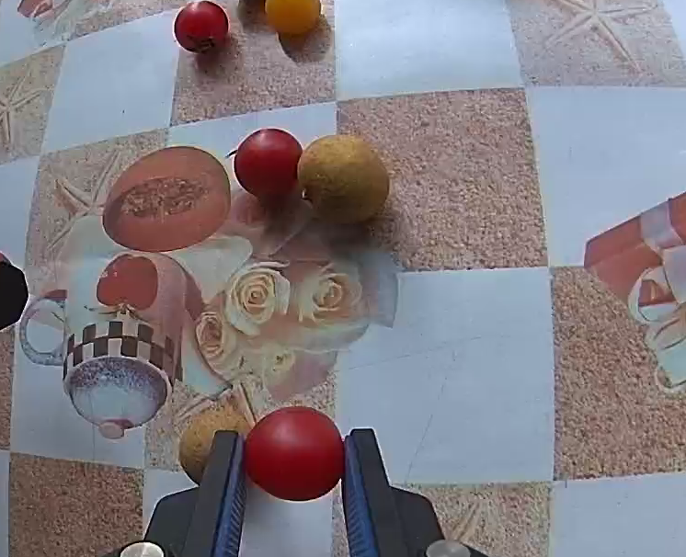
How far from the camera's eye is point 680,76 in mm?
171

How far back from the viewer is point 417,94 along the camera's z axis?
0.622 feet

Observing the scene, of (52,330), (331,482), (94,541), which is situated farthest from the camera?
(52,330)

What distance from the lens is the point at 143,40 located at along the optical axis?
0.733 ft

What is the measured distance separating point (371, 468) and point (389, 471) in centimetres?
6.5

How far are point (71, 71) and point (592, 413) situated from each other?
254 millimetres

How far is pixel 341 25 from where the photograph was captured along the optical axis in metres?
0.203

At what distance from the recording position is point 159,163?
0.670 ft

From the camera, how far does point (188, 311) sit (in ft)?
0.613

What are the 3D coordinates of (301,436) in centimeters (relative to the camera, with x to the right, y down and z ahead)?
(-0.8, 3.2, 11.3)

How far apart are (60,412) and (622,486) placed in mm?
195

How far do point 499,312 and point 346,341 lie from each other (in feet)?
0.157

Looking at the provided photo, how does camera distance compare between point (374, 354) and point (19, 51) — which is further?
point (19, 51)

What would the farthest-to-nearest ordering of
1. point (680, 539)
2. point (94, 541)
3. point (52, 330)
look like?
point (52, 330) > point (94, 541) > point (680, 539)

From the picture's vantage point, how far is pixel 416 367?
0.548ft

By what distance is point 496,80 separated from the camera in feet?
0.606

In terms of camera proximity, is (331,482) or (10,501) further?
(10,501)

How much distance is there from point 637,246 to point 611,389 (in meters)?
0.045

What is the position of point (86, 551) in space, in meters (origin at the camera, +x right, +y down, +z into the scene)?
(-0.092, 0.099, 0.173)

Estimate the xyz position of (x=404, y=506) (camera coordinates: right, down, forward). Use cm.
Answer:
(1.1, 3.9, 9.0)

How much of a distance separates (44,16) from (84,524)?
0.250 m

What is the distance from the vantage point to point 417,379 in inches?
6.55
